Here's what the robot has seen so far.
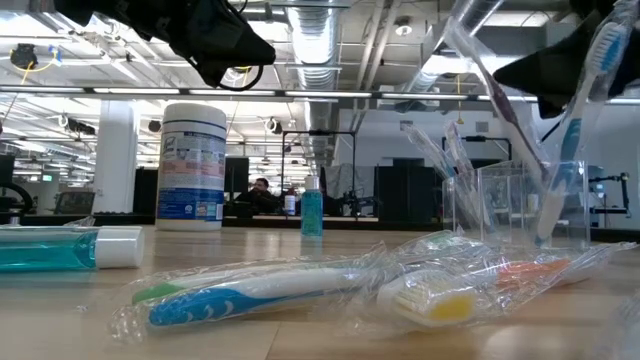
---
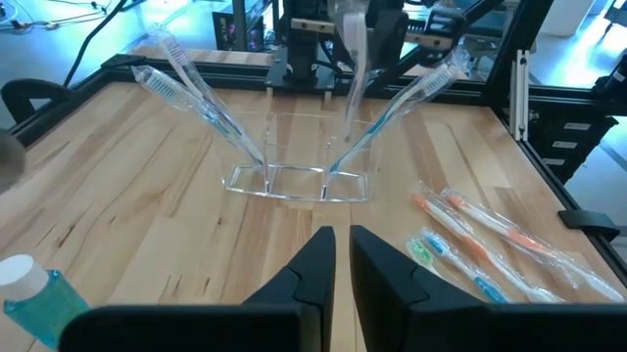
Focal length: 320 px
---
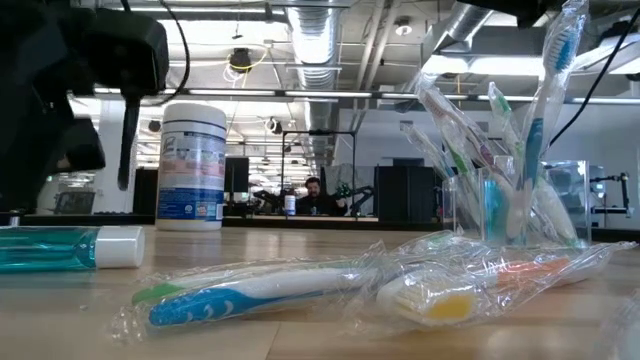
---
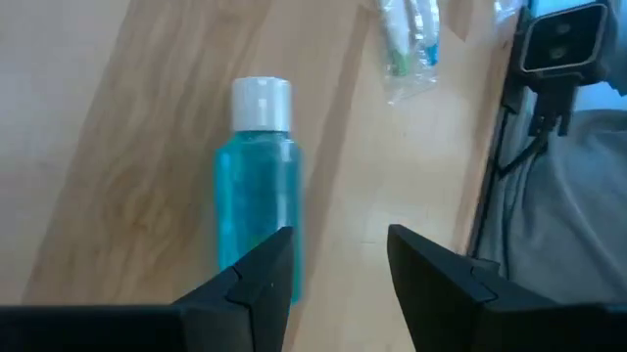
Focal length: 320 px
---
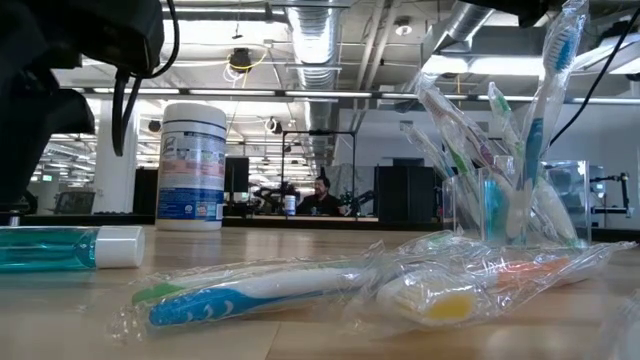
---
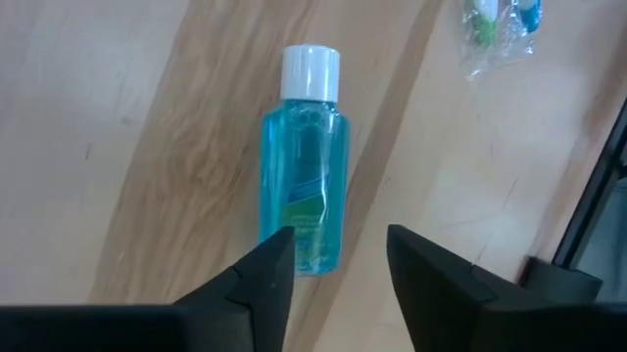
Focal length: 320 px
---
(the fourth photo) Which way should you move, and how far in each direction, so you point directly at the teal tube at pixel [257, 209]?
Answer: Left: 0.03 meters; up: 0.00 meters.
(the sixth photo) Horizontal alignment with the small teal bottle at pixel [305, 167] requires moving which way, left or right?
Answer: Left.
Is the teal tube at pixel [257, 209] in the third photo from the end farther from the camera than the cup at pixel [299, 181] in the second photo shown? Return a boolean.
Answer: False
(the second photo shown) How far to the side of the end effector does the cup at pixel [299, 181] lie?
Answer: Left: 0.03 meters.
